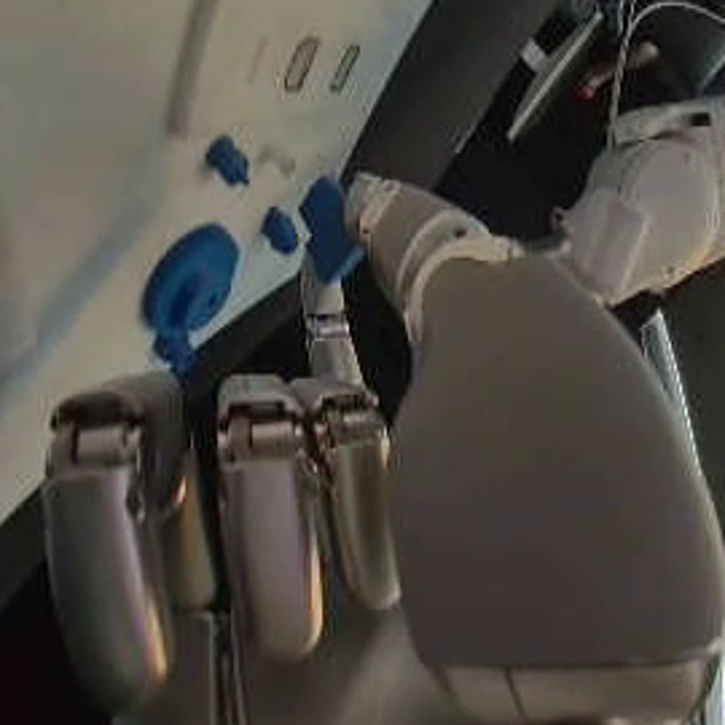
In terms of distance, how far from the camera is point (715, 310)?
4.845 ft

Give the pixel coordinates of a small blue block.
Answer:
(326,218)

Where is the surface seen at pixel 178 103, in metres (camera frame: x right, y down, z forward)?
(-0.069, -0.073, 0.111)

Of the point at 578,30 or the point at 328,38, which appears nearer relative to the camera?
the point at 328,38

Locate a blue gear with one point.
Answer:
(189, 275)

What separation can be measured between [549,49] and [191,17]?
59.66 inches

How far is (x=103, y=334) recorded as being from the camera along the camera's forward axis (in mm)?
159

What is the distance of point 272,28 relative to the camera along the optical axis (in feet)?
0.375

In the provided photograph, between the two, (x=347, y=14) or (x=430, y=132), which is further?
(x=430, y=132)

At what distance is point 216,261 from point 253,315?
0.171 metres

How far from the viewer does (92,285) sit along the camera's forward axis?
13.3 cm

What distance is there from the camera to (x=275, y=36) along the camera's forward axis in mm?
118

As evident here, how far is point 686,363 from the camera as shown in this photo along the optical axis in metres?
1.552

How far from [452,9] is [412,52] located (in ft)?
0.141

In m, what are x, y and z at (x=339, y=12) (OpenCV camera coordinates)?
(-0.014, -0.126, 0.134)

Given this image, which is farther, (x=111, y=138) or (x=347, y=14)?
(x=347, y=14)

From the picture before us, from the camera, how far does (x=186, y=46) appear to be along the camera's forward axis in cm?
9.7

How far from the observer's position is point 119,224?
0.127 metres

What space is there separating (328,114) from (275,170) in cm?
4.3
